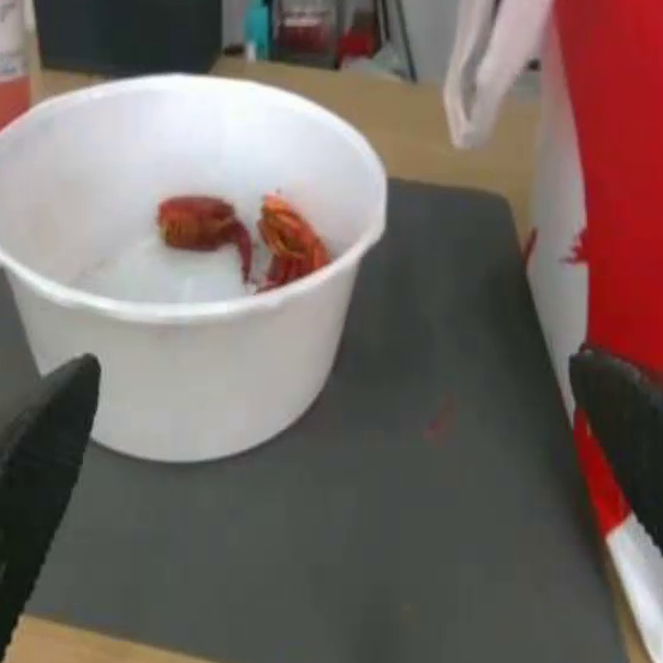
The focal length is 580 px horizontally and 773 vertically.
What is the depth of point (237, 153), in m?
0.447
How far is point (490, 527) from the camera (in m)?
0.301
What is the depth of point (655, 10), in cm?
21.3
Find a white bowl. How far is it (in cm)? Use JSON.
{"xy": [210, 375], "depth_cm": 27.2}
